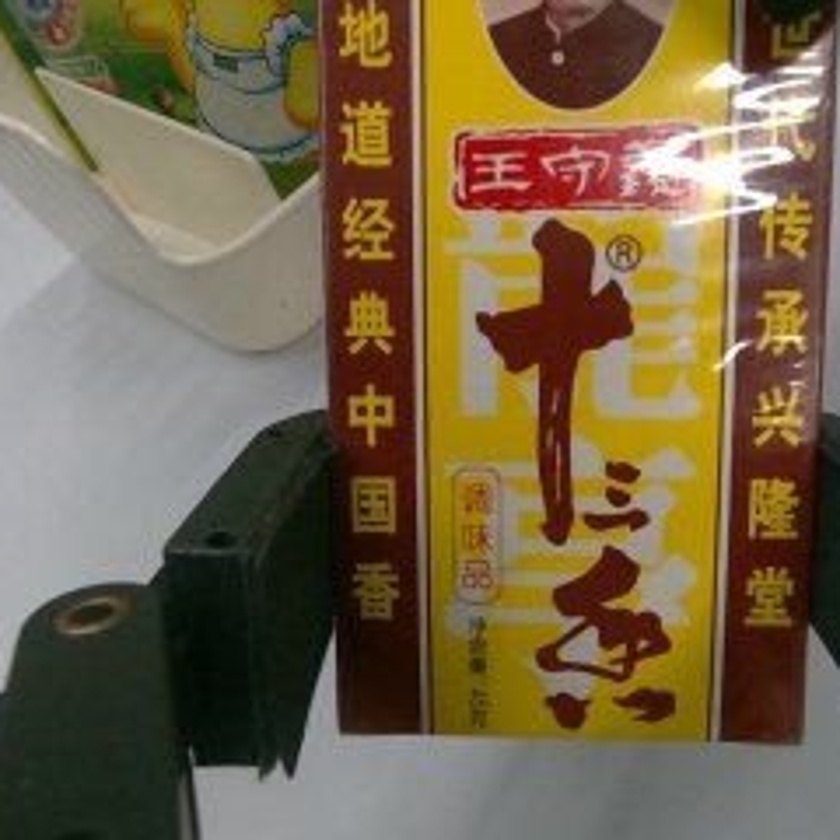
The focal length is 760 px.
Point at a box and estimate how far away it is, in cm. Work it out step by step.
Location: (575, 162)
Endpoints: (330, 371), (817, 371)
Span in the image = 817 - 330 = 487 px
Real span: about 5.2 cm
Depth = focal length * real span / span in the image = 760 * 5.2 / 487 = 8.1 cm
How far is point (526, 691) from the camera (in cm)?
8.6
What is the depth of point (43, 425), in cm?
25.1
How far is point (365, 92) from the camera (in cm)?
7.9
